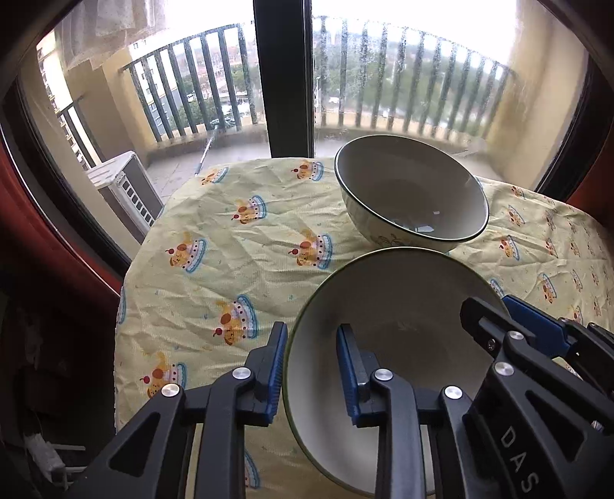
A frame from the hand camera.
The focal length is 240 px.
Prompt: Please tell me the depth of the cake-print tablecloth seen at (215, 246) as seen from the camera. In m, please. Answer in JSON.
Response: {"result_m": 0.20}

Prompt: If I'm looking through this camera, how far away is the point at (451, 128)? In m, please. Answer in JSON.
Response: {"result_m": 1.54}

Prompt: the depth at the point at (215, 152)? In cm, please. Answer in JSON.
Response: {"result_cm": 160}

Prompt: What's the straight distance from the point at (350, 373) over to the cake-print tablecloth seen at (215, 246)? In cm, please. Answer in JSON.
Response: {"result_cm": 17}

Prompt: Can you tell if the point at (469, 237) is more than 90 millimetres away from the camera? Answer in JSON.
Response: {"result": true}

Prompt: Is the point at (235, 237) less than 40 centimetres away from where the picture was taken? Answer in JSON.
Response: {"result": true}

